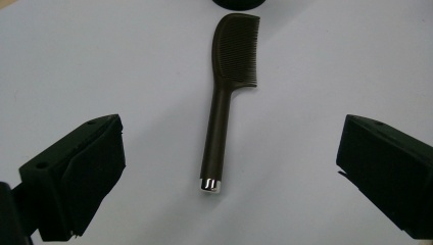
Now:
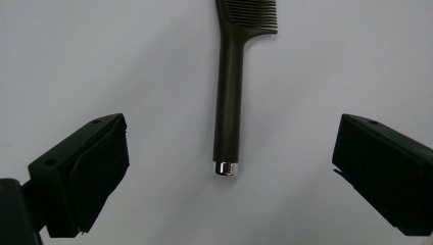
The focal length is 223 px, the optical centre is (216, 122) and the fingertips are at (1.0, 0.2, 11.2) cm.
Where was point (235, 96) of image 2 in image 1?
[222, 127]
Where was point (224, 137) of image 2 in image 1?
[211, 157]
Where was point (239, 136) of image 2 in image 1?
[224, 159]
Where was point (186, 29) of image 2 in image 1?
[189, 80]
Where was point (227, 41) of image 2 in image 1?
[218, 88]
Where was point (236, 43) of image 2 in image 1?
[225, 89]
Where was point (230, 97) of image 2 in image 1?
[218, 128]
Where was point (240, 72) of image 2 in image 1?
[227, 111]
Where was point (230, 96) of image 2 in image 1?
[218, 127]
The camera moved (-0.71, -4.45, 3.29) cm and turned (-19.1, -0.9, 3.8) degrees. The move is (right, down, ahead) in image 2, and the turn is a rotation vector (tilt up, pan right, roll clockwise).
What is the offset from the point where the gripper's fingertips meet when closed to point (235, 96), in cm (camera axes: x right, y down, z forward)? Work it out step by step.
In image 1: (222, 127)
Lens distortion: small
Corrected for the turn = (222, 127) rotated by (19.1, 0.9, -3.8) degrees = (224, 50)
Parallax in y = 50 - 96 = -46 px
Pixels from centre = 50 - 122 = -72 px
Depth = (focal length × move down - pixels from centre × move ahead) / parallax = (223 × (-4.45) - (-72) × 3.29) / (-46) = (-992.35 - (-236.88)) / (-46) = -755.47 / (-46) = 16.4 cm
Right of the camera = (x - centre x) × depth / focal length = (235 - 216) × 16.4 / 223 = 1.4 cm
Down from the camera = (y - centre y) × depth / focal length = (96 - 122) × 16.4 / 223 = -1.9 cm
From the fingertips = (right, down, depth) - fingertips = (1.4, -1.9, 16.4) - (1.0, 0.2, 11.2) = (0.4, -2.1, 5.2) cm
Is that point where the fingertips would close? no
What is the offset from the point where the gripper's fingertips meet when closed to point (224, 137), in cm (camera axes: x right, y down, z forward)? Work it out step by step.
In image 1: (211, 157)
Lens distortion: small
Corrected for the turn = (211, 157) rotated by (19.1, 0.9, -3.8) degrees = (214, 82)
Parallax in y = 82 - 137 = -55 px
Pixels from centre = 82 - 122 = -40 px
Depth = (focal length × move down - pixels from centre × move ahead) / parallax = (223 × (-4.45) - (-40) × 3.29) / (-55) = (-992.35 - (-131.6)) / (-55) = -860.75 / (-55) = 15.7 cm
Right of the camera = (x - centre x) × depth / focal length = (224 - 216) × 15.7 / 223 = 0.6 cm
Down from the camera = (y - centre y) × depth / focal length = (137 - 122) × 15.7 / 223 = 1.1 cm
From the fingertips = (right, down, depth) - fingertips = (0.6, 1.1, 15.7) - (1.0, 0.2, 11.2) = (-0.4, 0.9, 4.5) cm
Is that point where the fingertips would close? no
